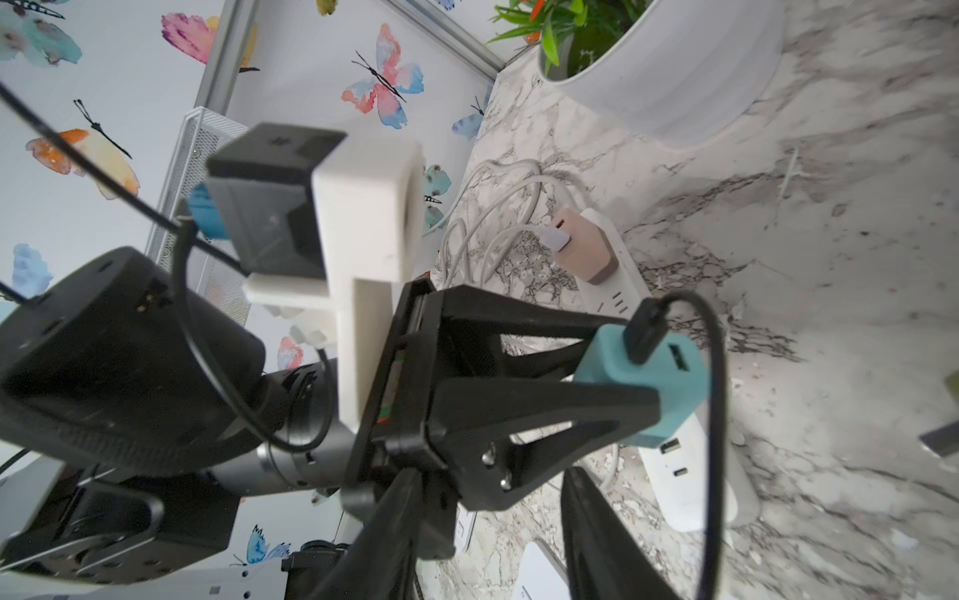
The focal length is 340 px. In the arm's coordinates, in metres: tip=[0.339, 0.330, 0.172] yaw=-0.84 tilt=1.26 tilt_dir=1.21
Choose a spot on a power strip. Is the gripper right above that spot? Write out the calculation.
Power strip: pixel (674, 463)
Going straight down, the gripper lands at: (720, 503)
Offset right in the picture ≈ -0.017 m
Offset up in the picture ≈ 0.019 m
Picture right, in the arm's axes = (cos(yaw), sin(yaw)) = (cos(-0.84), sin(-0.84)) = (0.667, -0.745)
Picture up, in the arm's axes = (-sin(yaw), cos(yaw)) = (0.745, 0.667)
Move = offset right × picture right + offset up × picture up = -0.017 × (0.667, -0.745) + 0.019 × (0.745, 0.667) = (0.003, 0.025) m
New position = tip + move = (0.339, 0.330) + (0.003, 0.025) = (0.342, 0.355) m
Distance to move = √(0.003² + 0.025²) = 0.025 m
Lined up (within 0.02 m)? 0.025 ≥ 0.02, so no
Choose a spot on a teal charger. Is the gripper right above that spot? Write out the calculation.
Teal charger: pixel (674, 371)
Going straight down, the gripper lands at: (720, 503)
Offset right in the picture ≈ 0.036 m (as if seen from straight overhead; perspective puts the point's pixel left of the landing spot)
Offset up in the picture ≈ 0.033 m
Picture right, in the arm's axes = (cos(yaw), sin(yaw)) = (cos(-0.84), sin(-0.84)) = (0.667, -0.745)
Picture up, in the arm's axes = (-sin(yaw), cos(yaw)) = (0.745, 0.667)
Move = offset right × picture right + offset up × picture up = 0.036 × (0.667, -0.745) + 0.033 × (0.745, 0.667) = (0.049, -0.005) m
New position = tip + move = (0.339, 0.330) + (0.049, -0.005) = (0.388, 0.325) m
Distance to move = √(0.049² + (-0.005)²) = 0.049 m
Lined up (within 0.02 m)? 0.049 ≥ 0.02, so no
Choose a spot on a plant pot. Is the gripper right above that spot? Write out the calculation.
Plant pot: pixel (687, 69)
Going straight down, the gripper lands at: (720, 503)
Offset right in the picture ≈ 0.071 m (as if seen from straight overhead; perspective puts the point's pixel left of the landing spot)
Offset up in the picture ≈ 0.195 m
Picture right, in the arm's axes = (cos(yaw), sin(yaw)) = (cos(-0.84), sin(-0.84)) = (0.667, -0.745)
Picture up, in the arm's axes = (-sin(yaw), cos(yaw)) = (0.745, 0.667)
Move = offset right × picture right + offset up × picture up = 0.071 × (0.667, -0.745) + 0.195 × (0.745, 0.667) = (0.193, 0.077) m
New position = tip + move = (0.339, 0.330) + (0.193, 0.077) = (0.532, 0.407) m
Distance to move = √(0.193² + 0.077²) = 0.208 m
Lined up (within 0.02 m)? 0.208 ≥ 0.02, so no
